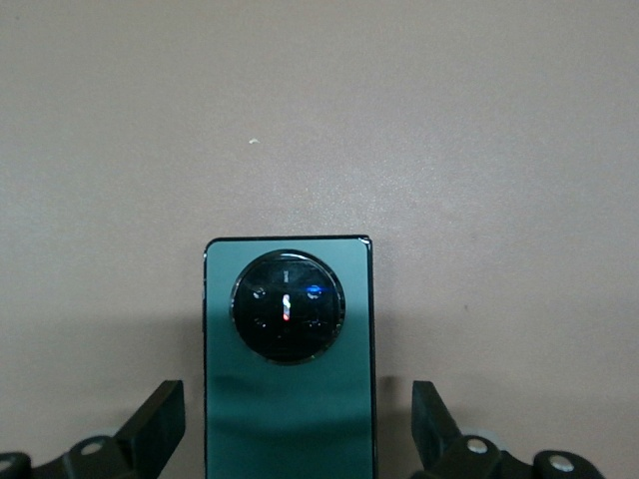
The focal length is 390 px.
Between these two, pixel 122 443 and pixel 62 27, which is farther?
pixel 62 27

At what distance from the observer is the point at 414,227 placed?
0.175 meters

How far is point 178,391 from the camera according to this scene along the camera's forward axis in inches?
5.75

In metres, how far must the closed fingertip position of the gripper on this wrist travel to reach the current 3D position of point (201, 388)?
0.044

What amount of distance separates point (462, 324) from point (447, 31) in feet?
0.448

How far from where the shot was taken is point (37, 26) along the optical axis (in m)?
0.179

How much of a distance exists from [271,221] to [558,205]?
13.1 cm

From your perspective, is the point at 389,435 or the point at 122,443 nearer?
the point at 122,443

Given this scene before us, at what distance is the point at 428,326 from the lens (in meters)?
0.172

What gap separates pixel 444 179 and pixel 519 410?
4.24 inches

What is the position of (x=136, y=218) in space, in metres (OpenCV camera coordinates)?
(-0.084, -0.012, 0.174)

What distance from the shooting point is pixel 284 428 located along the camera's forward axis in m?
0.157

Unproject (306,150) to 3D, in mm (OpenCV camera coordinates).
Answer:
(-8, -43, 177)

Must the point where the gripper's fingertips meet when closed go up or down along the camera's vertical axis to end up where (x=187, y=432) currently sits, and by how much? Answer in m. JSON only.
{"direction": "down", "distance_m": 0.021}

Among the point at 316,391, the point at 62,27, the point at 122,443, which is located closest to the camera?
the point at 122,443

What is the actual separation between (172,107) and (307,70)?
6.4 cm

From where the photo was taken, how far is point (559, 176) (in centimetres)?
17.7

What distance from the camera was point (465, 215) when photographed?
0.175 m

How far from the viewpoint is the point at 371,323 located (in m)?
0.162

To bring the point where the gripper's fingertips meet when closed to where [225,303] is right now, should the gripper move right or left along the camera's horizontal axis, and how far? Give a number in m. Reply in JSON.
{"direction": "left", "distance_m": 0.030}

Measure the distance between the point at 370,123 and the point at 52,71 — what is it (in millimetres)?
149

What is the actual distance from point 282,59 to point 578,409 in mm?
206

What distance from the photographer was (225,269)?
161mm

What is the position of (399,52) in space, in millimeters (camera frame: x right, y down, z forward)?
(36, -90, 180)

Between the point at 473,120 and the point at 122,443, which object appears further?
the point at 473,120

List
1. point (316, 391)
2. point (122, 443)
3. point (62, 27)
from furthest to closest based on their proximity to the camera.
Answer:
point (62, 27), point (316, 391), point (122, 443)

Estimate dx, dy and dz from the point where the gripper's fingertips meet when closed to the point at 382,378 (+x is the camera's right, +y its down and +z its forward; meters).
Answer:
(0.037, -0.003, 0.006)
